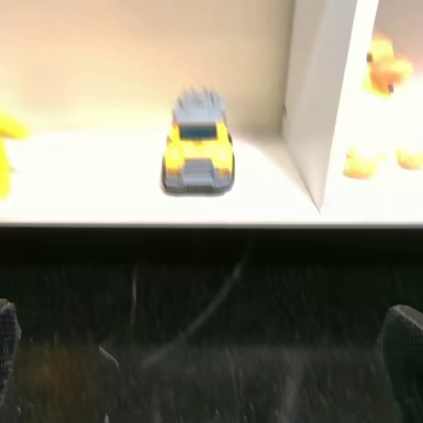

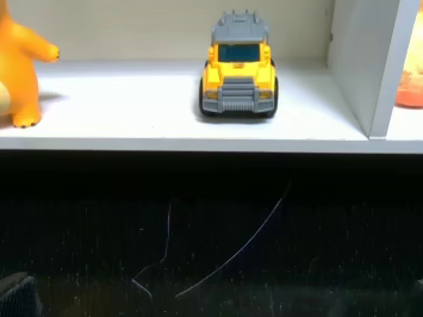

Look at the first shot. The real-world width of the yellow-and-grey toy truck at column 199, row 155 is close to 6 cm.
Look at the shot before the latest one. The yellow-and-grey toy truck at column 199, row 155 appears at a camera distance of 31 cm.
